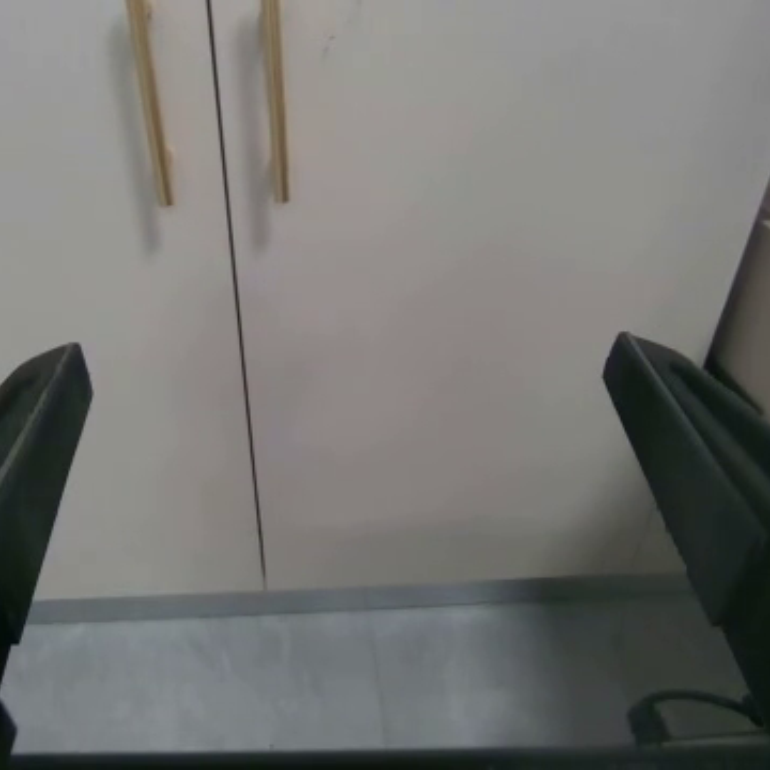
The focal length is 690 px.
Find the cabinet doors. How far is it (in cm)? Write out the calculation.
Location: (475, 255)
Endpoints: (240, 294), (726, 294)
Size in pixels = 726 - 240 = 486 px
Real size ≈ 40.4 cm
Depth = focal length × real size / size in pixels = 690 × 40.4 / 486 = 57.4 cm
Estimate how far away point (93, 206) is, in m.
0.493
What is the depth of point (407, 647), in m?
0.780
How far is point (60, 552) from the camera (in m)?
0.701
